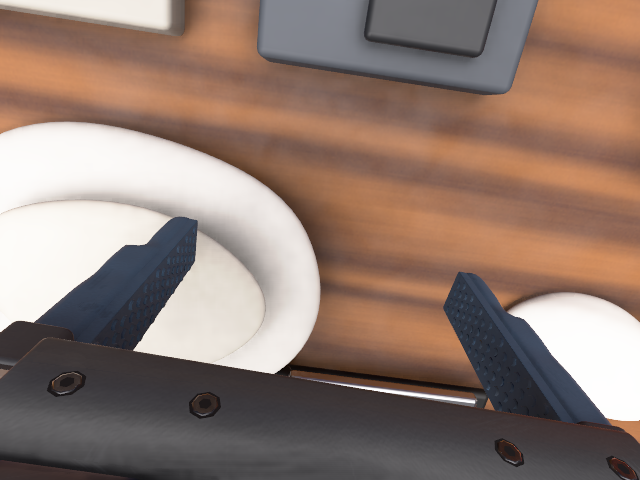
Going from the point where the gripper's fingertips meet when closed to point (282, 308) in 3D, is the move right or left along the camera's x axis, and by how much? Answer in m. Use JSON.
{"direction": "left", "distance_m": 0.024}

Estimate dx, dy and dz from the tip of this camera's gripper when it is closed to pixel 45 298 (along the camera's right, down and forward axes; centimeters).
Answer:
(-13.5, 1.7, 1.8)

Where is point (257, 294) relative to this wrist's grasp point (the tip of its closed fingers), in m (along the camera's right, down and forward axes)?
(-0.033, 0.015, 0.016)

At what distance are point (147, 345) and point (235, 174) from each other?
0.095 metres

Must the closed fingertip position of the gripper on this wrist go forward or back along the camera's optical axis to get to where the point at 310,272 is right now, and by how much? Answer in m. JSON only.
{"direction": "forward", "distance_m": 0.043}

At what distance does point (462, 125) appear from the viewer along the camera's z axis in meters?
0.194

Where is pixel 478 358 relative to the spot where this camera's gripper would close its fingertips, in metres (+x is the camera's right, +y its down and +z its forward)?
(0.053, 0.031, -0.027)

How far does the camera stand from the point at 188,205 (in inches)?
7.03

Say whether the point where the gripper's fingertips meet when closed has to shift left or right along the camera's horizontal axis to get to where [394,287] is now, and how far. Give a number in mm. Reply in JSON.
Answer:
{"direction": "right", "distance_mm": 46}

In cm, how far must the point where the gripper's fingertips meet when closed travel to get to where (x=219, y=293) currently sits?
5.4

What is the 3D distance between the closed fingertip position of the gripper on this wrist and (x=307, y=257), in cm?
4.2

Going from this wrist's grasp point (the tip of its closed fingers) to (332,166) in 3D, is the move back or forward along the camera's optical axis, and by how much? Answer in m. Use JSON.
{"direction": "forward", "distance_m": 0.051}

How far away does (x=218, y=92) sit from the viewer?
19.0 centimetres

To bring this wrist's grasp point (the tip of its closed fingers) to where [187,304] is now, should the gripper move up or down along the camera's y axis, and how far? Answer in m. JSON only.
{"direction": "down", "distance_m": 0.019}

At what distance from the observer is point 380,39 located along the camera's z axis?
150 mm

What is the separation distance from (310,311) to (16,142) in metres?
0.182

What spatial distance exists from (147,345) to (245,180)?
95mm

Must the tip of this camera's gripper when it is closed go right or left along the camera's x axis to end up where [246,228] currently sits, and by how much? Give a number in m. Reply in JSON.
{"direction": "left", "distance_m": 0.041}

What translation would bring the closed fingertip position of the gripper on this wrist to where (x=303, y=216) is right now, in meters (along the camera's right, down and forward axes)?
(-0.013, -0.025, 0.062)

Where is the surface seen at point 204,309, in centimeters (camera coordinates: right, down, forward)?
(-5.5, 3.3, 16.7)
